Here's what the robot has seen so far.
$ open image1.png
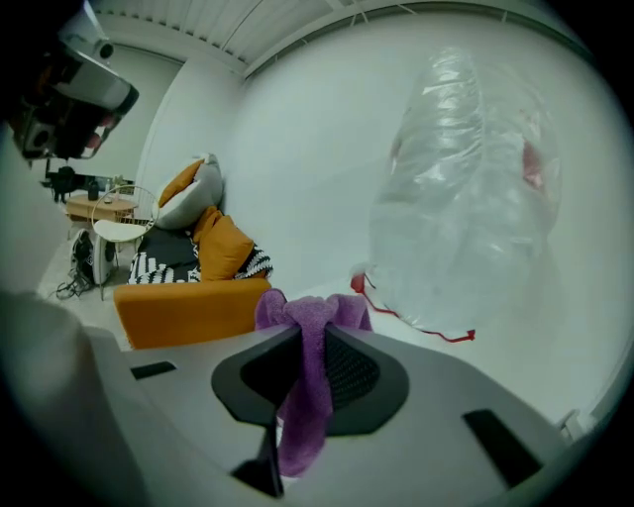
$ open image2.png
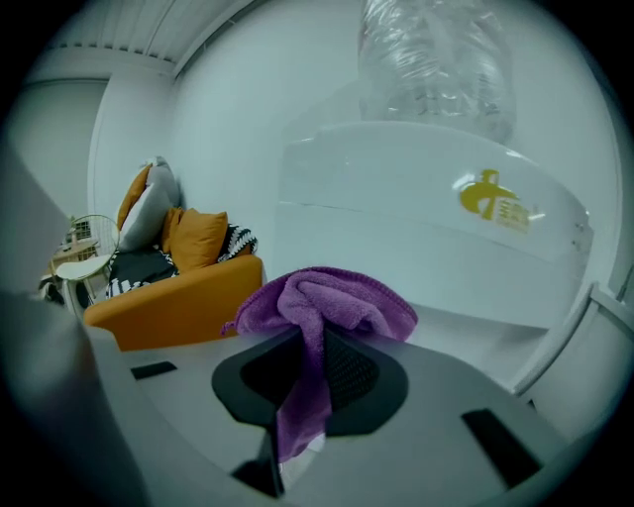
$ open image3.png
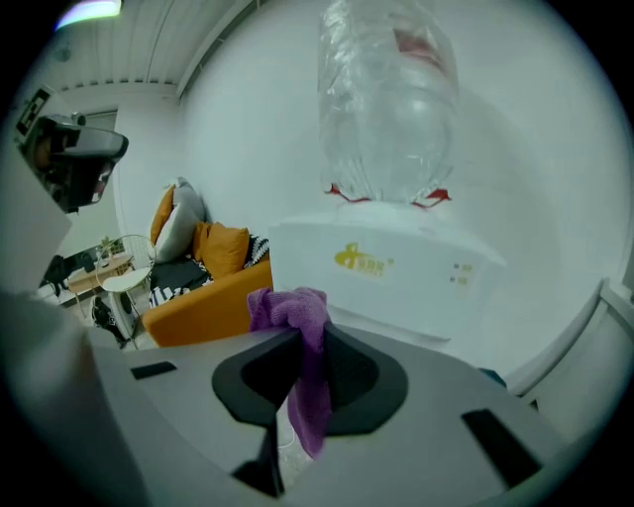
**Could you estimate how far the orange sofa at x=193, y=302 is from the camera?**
45.7 cm

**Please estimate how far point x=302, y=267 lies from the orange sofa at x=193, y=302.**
55.0 cm

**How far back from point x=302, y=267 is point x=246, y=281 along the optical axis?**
46.2 cm

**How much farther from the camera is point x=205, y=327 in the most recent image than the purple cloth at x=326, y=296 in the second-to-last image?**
38.1 cm

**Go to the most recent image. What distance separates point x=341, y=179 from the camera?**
23.3 cm

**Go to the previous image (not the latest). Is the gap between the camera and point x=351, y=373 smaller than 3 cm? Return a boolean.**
False

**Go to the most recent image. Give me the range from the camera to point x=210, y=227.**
102.2 cm

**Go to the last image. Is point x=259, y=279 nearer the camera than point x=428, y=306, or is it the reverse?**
Point x=428, y=306

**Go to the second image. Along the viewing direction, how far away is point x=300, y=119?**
45.9 cm

